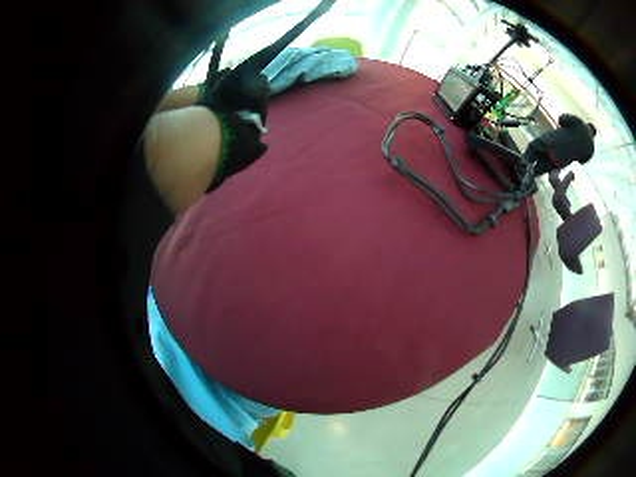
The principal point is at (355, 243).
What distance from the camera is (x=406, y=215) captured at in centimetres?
13.4

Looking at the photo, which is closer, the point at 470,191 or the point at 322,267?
the point at 322,267

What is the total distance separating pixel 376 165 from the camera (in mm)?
143

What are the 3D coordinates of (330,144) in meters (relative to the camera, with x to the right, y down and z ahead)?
(-0.027, -0.110, 0.145)

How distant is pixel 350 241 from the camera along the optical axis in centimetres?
12.1

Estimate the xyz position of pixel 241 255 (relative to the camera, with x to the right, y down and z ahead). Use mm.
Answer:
(-96, 10, 106)

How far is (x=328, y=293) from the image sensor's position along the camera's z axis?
108mm

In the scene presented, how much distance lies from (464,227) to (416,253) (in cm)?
6.9

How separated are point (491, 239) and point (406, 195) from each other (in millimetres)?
127

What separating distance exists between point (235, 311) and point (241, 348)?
33 mm

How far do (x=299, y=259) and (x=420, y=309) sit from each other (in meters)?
0.107

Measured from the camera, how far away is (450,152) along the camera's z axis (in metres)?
0.164

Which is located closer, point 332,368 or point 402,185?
point 332,368

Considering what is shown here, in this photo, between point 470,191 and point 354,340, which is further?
point 470,191

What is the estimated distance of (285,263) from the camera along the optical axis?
0.110 meters

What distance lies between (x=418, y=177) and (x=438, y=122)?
0.169 metres

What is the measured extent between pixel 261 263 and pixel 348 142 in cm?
15.2

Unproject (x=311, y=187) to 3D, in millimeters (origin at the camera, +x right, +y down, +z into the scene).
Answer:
(-40, -51, 128)

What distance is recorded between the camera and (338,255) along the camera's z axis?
11.7 cm

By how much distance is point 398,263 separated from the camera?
0.121m

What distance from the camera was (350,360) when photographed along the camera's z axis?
3.84 inches
